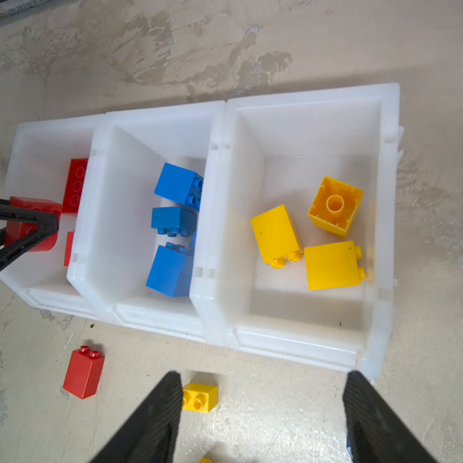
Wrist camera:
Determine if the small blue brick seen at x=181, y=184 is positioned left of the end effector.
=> yes
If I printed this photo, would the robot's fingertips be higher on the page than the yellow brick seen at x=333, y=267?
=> no
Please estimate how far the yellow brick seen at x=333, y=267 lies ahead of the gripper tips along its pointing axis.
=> roughly 11.4 centimetres
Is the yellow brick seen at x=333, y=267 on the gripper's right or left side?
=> right
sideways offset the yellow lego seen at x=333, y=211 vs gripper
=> right 5.8 centimetres
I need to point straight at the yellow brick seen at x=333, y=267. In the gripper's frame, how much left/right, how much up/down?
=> right 5.6 centimetres; down 2.7 centimetres
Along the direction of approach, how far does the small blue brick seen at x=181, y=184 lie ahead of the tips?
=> roughly 19.6 centimetres
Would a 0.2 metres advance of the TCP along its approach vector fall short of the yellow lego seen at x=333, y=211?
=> no
